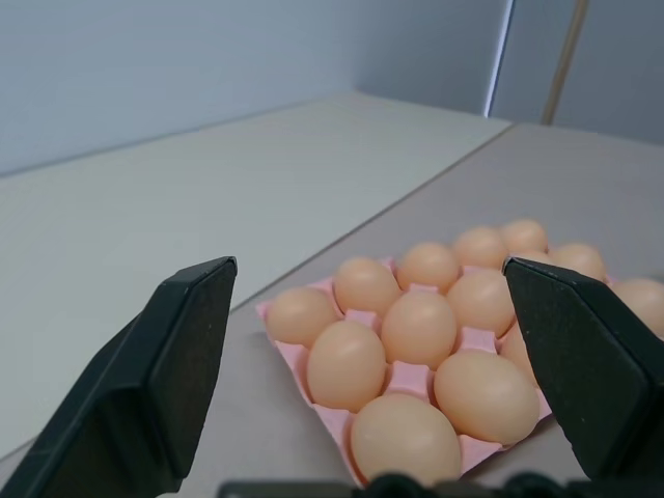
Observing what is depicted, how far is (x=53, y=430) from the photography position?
0.180 ft

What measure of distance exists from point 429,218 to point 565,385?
0.313 metres

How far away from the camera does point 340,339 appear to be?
18.9 centimetres

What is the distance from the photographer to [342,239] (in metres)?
0.344

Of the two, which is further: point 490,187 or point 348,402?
point 490,187

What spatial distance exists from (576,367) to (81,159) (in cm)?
55.1

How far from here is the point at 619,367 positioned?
2.53 inches

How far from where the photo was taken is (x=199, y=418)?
7.6 centimetres

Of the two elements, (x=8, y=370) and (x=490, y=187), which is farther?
(x=490, y=187)

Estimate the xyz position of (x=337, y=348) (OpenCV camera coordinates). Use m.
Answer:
(0.002, 0.044, 0.187)

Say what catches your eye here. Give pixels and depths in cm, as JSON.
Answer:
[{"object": "carton", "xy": [294, 359], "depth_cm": 19.7}]

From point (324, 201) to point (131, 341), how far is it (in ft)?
1.124

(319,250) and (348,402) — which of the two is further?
(319,250)

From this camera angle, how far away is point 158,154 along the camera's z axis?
508 millimetres

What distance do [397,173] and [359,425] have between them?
1.153 feet

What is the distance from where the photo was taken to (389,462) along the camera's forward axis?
0.488 feet

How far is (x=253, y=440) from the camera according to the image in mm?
184

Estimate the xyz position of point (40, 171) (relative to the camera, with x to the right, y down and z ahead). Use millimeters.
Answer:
(-324, -88, 449)
